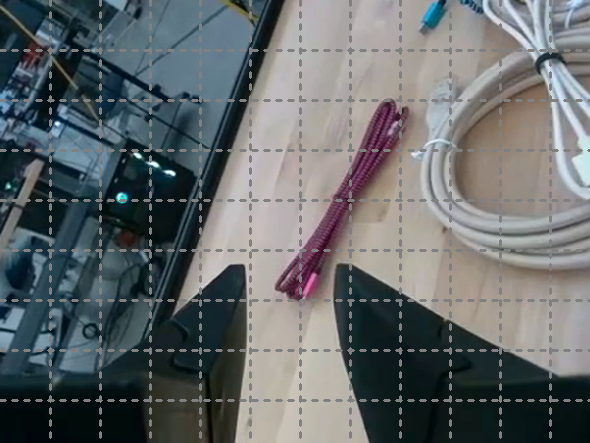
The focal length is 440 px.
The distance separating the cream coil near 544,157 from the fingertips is 0.200 metres.
